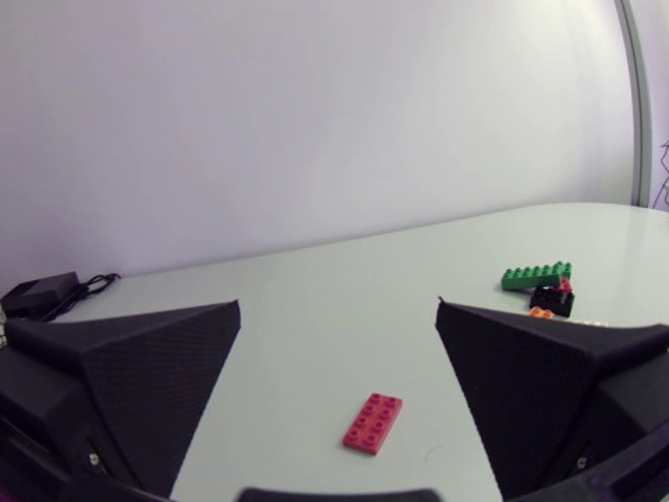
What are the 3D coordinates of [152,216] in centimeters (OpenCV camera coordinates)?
(-42.9, -7.4, 65.7)

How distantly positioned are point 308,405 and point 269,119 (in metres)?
0.57

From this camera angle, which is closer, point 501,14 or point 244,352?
point 244,352

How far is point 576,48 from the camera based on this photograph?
676 mm

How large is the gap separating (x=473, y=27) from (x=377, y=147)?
1.452ft

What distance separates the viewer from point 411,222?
2.543 feet

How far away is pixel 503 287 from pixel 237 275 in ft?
1.61

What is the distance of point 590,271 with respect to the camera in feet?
1.37

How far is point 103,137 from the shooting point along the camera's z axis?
0.57 metres

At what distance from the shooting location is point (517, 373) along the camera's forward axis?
0.211 ft

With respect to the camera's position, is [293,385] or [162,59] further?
[162,59]

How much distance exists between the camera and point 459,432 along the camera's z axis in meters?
0.23

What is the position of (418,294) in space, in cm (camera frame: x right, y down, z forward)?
(12.8, 6.8, 46.7)

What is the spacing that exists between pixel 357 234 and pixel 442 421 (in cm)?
55.1

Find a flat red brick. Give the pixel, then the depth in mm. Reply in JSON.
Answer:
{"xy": [372, 421], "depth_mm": 252}

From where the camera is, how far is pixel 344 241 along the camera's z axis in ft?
2.42

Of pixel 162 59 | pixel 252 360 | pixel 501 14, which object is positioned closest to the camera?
pixel 252 360

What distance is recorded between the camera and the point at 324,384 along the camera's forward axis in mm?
321

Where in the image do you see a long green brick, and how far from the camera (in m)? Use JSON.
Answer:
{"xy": [535, 276], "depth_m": 0.388}
